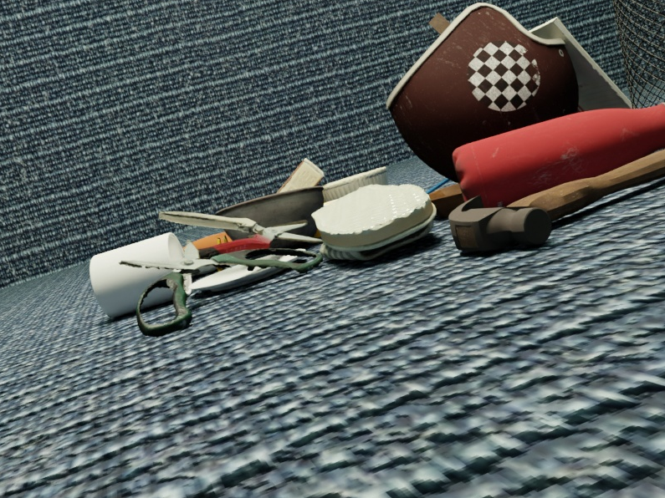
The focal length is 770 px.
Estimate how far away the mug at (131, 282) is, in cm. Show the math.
Edges: (91, 285), (183, 257)
Real size across the line of sight ≈ 11.1 cm
Size in pixels = √((183 - 91)² + (285 - 257)²) = 96 px
Distance = focal length × real size / size in pixels = 770 × 11.1 / 96 = 89.0 cm
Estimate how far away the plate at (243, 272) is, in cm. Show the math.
Edges: (189, 291), (299, 257)
Real size across the line of sight ≈ 12.7 cm
Size in pixels = √((299 - 189)² + (291 - 257)²) = 115 px
Distance = focal length × real size / size in pixels = 770 × 12.7 / 115 = 85.0 cm
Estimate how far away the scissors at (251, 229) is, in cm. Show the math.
Edges: (158, 214), (304, 226)
Real size across the line of sight ≈ 16.7 cm
Size in pixels = √((304 - 158)² + (226 - 214)²) = 146 px
Distance = focal length × real size / size in pixels = 770 × 16.7 / 146 = 88.1 cm
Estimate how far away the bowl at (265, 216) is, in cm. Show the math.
Edges: (214, 214), (322, 194)
Real size across the line of sight ≈ 14.4 cm
Size in pixels = √((322 - 214)² + (214 - 194)²) = 110 px
Distance = focal length × real size / size in pixels = 770 × 14.4 / 110 = 100.8 cm
